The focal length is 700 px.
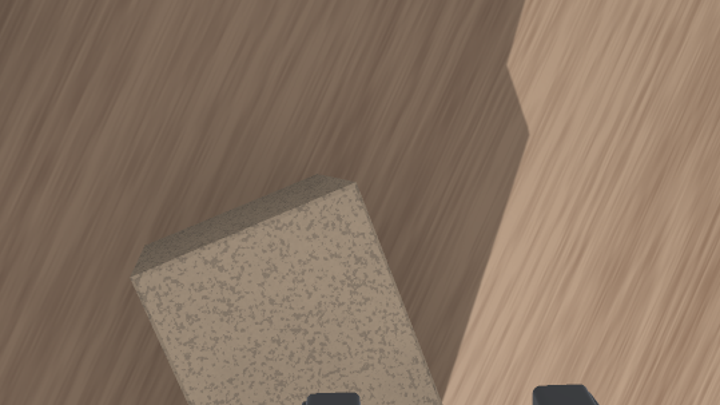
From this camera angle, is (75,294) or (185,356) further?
(75,294)

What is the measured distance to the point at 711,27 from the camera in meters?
0.209

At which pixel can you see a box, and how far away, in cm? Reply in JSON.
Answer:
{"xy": [290, 322], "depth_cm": 13.8}

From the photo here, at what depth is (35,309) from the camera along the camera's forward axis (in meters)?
0.170

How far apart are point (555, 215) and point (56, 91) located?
13.7cm

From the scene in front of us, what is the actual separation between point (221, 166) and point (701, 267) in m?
0.148

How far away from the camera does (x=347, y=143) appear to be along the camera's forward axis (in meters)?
0.185

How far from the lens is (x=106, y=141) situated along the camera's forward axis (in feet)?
0.561

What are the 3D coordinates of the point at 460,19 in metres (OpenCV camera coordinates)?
(0.027, -0.050, 0.190)

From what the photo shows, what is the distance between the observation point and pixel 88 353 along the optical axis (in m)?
0.174

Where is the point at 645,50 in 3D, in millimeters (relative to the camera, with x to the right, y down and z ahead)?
(83, -44, 204)

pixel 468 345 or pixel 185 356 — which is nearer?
pixel 185 356

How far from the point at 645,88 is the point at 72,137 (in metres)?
0.159

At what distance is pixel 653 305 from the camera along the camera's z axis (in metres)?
0.212

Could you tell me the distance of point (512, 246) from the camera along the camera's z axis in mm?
199

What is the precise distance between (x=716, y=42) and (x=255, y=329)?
16.4 cm

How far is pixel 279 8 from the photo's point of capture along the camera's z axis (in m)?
0.178
